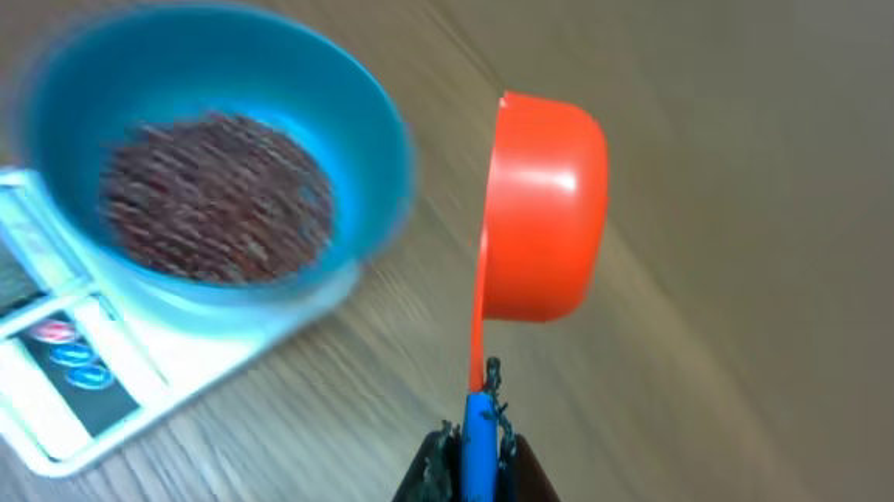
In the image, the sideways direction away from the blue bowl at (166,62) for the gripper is right.
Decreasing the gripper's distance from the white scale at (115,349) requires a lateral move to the left.
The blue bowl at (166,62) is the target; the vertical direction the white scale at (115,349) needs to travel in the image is up.
